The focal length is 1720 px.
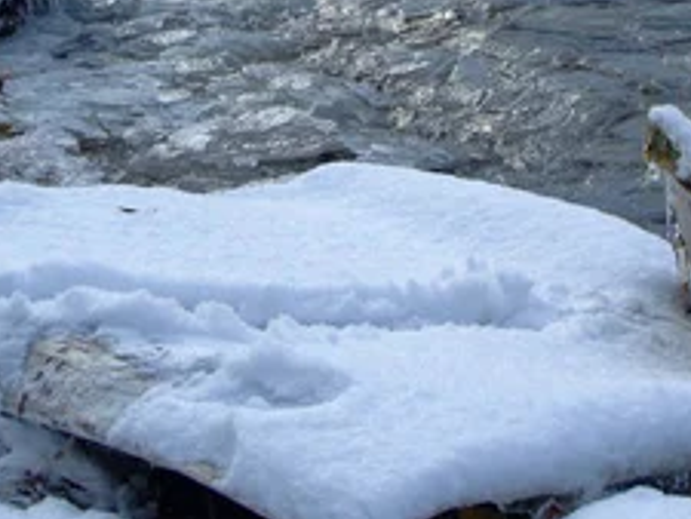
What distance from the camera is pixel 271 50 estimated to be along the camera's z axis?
7.75 metres

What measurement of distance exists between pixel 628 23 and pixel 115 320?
438 cm

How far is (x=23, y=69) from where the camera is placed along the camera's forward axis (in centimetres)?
744

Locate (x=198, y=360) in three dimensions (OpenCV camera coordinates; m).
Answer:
(-0.33, 0.23, 3.93)

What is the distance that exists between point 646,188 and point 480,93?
1.14 metres

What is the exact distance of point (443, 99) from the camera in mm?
7213

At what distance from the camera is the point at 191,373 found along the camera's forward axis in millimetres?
3878

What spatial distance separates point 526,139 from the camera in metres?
6.82

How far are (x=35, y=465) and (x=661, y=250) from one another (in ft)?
6.08

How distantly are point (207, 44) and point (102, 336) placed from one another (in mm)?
3919

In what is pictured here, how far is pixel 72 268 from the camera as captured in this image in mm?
4321

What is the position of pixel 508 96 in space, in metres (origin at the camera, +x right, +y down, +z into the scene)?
(0.69, -0.69, 7.20)

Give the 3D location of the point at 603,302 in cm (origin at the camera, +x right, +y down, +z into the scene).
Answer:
(67, 11, 445)

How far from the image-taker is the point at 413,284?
173 inches

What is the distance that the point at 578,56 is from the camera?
7559 mm

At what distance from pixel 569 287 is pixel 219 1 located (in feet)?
13.9

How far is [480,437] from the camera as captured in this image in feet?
11.6

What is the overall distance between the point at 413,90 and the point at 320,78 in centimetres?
42
